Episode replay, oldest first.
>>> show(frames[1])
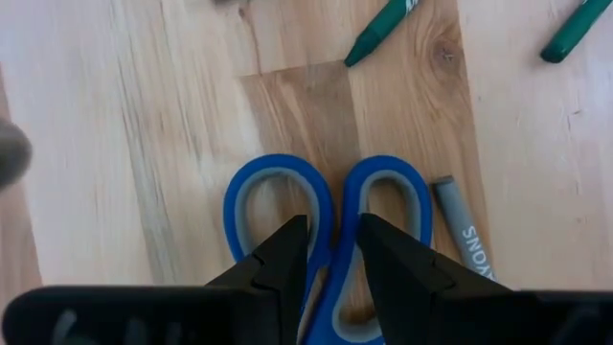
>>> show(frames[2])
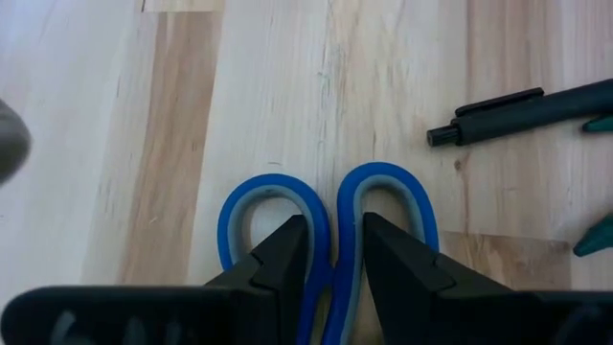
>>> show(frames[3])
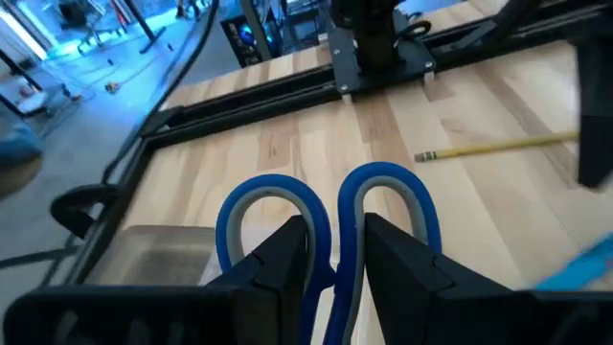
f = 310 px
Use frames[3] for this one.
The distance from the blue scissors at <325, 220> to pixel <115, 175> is 43 centimeters.
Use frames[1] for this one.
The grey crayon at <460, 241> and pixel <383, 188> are 3 centimeters apart.
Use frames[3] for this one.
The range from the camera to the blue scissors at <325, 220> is 10 centimeters.
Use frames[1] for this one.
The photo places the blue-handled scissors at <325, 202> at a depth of 11 centimeters.
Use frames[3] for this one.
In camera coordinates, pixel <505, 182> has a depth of 27 centimeters.
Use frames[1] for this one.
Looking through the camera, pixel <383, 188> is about 11 centimeters away.
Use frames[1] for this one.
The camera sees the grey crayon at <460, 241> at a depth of 11 centimeters.
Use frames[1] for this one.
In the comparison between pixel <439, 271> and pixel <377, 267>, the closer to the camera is pixel <439, 271>.
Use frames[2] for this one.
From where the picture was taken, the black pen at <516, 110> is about 9 centimeters away.
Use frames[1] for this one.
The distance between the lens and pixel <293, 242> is 8 centimeters.
